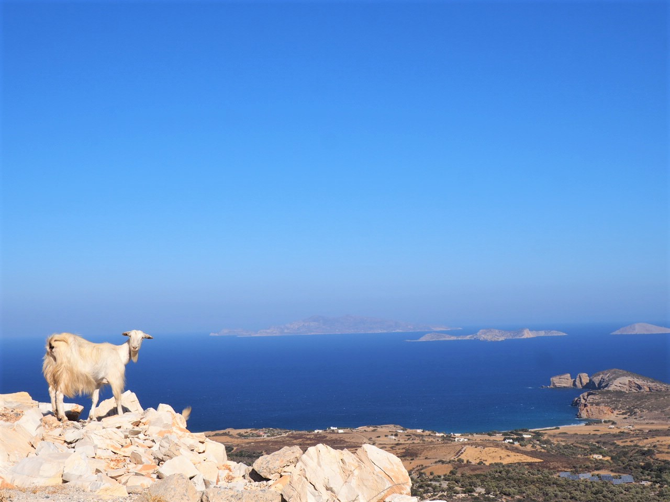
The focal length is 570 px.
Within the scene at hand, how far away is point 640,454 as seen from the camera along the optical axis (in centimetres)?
4356

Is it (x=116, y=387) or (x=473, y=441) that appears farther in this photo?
(x=473, y=441)

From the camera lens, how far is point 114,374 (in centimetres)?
1379

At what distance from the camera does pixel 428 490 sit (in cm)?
2630

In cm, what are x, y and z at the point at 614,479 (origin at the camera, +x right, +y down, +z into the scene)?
(1670, 1367, 3381)

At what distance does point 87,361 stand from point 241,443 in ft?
119

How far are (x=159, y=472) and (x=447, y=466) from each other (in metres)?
27.5

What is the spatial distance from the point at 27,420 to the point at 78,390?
173 cm

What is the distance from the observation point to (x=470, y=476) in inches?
1232

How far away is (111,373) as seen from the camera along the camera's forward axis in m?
13.8

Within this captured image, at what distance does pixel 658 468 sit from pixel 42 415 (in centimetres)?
3932

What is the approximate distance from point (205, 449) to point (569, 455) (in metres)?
38.1

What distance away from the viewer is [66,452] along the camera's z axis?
1039cm

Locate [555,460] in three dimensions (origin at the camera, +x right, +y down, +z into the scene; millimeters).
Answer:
(15039, 14290, 38531)

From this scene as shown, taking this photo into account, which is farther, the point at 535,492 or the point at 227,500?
the point at 535,492

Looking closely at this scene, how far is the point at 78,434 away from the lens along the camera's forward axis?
1160 cm

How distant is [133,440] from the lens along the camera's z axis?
12258mm

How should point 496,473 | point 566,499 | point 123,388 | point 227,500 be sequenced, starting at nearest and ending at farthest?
point 227,500 < point 123,388 < point 566,499 < point 496,473

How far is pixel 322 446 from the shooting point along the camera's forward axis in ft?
34.8

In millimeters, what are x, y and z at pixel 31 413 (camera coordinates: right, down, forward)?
(-6414, 3448, 11953)

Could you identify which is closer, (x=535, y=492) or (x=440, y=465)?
(x=535, y=492)

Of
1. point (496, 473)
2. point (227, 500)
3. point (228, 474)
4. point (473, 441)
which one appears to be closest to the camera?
point (227, 500)

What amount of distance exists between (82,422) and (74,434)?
1.81m
